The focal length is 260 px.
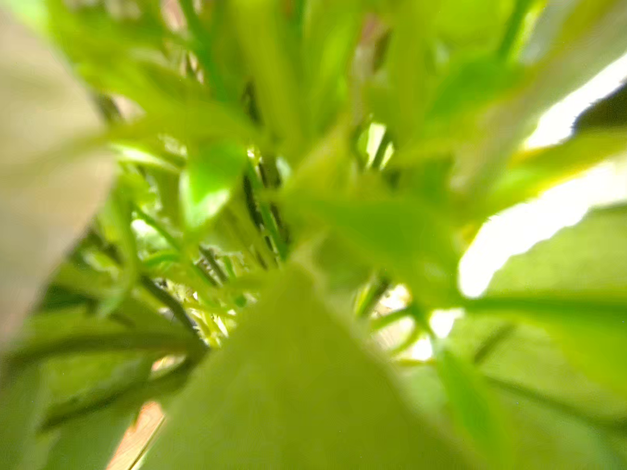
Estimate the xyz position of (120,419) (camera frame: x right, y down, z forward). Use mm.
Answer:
(-64, 57, 81)

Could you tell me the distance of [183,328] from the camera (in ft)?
0.29

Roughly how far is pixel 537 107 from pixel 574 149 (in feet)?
0.05

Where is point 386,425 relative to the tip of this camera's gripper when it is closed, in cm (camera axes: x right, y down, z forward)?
(2.7, -1.3, -3.9)

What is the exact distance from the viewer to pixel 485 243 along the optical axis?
88mm

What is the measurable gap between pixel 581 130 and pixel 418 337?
63 millimetres

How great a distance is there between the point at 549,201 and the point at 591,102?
0.02 meters

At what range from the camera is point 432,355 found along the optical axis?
7.4cm

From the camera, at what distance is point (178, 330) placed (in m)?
0.08

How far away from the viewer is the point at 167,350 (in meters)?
0.08

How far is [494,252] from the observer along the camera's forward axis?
0.284 feet

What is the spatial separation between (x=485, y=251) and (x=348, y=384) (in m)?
0.06

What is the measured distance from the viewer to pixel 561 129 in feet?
0.23

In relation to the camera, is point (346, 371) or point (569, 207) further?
point (569, 207)

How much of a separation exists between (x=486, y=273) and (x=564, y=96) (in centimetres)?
4.5

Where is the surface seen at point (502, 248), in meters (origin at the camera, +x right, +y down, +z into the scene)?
(0.056, 0.004, 0.087)

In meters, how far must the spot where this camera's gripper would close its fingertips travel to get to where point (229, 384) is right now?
0.05

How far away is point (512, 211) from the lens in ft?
0.28

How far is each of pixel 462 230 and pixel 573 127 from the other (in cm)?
3.4

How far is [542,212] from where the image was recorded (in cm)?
8.2

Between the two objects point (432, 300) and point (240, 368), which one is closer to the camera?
point (240, 368)

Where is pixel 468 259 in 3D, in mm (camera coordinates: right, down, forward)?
(46, 7, 86)
